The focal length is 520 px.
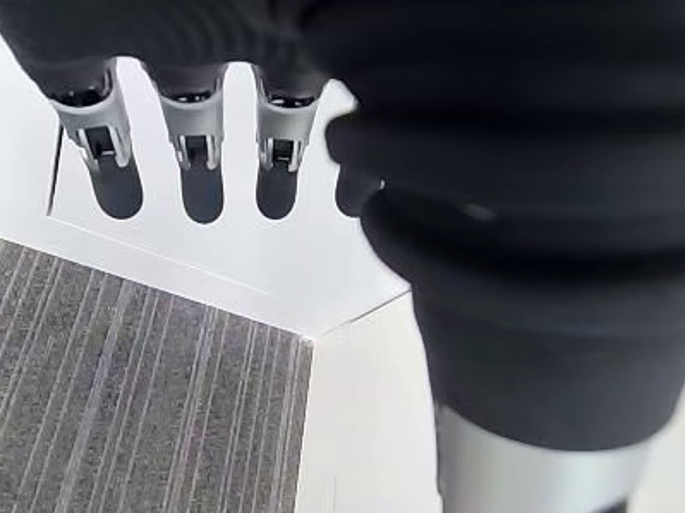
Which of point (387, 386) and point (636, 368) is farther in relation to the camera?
point (387, 386)

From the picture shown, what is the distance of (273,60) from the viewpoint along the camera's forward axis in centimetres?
8.2

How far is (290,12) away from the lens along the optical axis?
6.1cm

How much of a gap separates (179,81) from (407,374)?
0.49 m

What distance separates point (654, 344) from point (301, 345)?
0.69 meters

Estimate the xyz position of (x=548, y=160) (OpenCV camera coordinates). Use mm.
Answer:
(21, -10, 56)

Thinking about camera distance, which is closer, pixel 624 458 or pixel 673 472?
pixel 624 458

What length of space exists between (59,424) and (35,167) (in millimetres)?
286

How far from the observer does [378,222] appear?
0.08 metres

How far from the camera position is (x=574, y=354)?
63 mm

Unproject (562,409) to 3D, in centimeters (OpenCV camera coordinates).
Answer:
(2.6, 1.8, 6.4)

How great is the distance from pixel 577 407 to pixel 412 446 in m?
0.50

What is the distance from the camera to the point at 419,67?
5.6cm

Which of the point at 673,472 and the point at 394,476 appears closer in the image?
the point at 673,472

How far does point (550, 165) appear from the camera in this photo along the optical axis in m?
0.06

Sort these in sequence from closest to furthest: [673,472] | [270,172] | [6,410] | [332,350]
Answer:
[270,172] → [673,472] → [6,410] → [332,350]

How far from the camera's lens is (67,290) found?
594 mm

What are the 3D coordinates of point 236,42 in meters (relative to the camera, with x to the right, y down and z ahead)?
(-0.016, -0.032, 0.075)

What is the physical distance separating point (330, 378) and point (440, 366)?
2.156 ft

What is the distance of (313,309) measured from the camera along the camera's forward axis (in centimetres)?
69.5

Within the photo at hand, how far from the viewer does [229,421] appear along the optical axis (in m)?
0.65

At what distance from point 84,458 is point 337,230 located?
1.231 ft

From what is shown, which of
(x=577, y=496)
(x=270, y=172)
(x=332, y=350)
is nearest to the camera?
(x=577, y=496)
